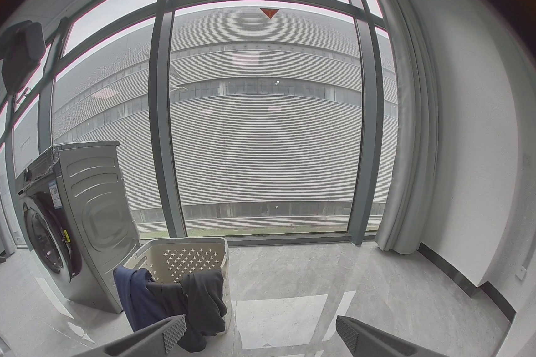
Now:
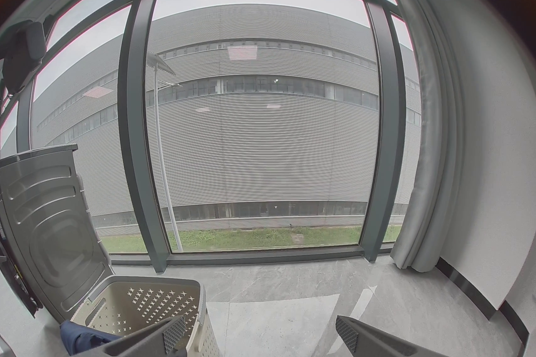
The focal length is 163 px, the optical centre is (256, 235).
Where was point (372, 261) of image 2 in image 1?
[358, 245]
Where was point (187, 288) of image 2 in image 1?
[213, 245]
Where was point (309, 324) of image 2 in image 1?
[302, 286]
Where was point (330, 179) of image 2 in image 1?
[319, 175]
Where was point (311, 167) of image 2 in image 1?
[304, 166]
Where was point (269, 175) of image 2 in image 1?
[270, 172]
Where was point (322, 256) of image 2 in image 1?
[314, 239]
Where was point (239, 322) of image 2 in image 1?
[246, 284]
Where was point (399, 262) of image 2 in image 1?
[381, 245]
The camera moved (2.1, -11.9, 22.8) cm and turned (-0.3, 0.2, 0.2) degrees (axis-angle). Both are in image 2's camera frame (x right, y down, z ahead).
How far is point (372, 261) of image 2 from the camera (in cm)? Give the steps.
In image 1: (358, 245)
Lens distortion: too large to triangulate
Estimated depth ≈ 104.1 cm
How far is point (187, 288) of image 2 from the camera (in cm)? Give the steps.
In image 1: (213, 245)
Lens distortion: too large to triangulate
Estimated depth ≈ 44.9 cm
